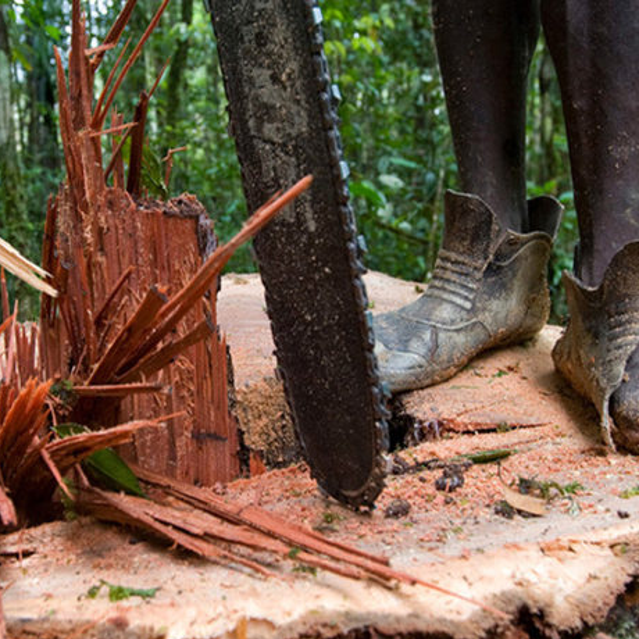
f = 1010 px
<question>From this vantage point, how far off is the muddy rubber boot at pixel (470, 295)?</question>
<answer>Roughly 1205 millimeters</answer>
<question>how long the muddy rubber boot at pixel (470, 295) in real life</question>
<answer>Roughly 299 millimeters</answer>
